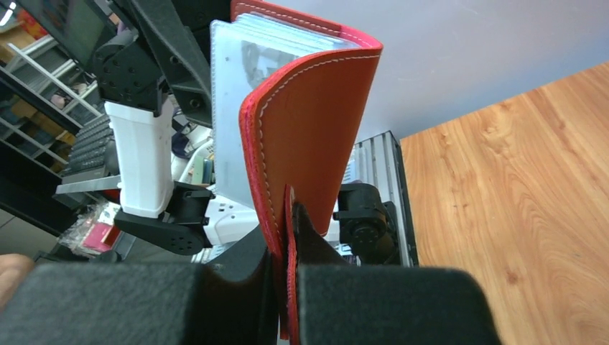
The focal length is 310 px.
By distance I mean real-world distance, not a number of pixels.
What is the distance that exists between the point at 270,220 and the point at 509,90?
68.4 cm

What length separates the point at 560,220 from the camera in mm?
404

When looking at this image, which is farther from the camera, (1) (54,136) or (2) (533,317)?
(1) (54,136)

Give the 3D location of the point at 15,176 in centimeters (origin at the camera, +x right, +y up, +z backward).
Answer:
(-307.7, -6.2, -328.9)

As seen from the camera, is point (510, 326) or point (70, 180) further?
point (70, 180)

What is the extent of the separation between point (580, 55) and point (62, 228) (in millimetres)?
4312

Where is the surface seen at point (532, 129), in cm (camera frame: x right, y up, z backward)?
(38.8, 6.9, -51.4)

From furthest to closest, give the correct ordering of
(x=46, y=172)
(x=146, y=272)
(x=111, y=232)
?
(x=46, y=172) → (x=111, y=232) → (x=146, y=272)

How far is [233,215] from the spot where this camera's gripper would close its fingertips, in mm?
309

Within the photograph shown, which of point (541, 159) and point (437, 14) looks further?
point (437, 14)

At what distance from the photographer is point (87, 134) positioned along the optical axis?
2.251ft

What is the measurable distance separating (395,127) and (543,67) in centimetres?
28.9

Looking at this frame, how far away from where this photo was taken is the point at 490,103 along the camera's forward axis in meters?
0.63

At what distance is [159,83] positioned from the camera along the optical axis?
0.29 metres

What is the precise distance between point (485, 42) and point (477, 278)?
0.41 meters

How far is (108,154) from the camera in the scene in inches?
20.04

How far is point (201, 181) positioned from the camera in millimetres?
898

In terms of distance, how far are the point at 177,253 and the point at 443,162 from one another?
48.6 cm

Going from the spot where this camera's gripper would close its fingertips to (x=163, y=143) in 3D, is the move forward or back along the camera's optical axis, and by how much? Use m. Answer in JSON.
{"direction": "forward", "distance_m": 0.209}

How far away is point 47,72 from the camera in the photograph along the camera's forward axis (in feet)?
10.78

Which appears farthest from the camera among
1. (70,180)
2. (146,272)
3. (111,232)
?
(111,232)

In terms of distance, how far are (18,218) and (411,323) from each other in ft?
13.98

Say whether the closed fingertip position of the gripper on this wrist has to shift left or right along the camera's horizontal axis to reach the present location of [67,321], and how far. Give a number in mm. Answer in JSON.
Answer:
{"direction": "left", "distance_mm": 18}

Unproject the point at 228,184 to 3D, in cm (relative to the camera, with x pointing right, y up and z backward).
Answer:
(-3.9, -0.7, -16.4)

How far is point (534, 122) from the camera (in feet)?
1.70

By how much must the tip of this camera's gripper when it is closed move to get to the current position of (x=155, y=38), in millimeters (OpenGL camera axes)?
(-84, 101, -40)

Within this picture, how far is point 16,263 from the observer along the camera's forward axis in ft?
2.40
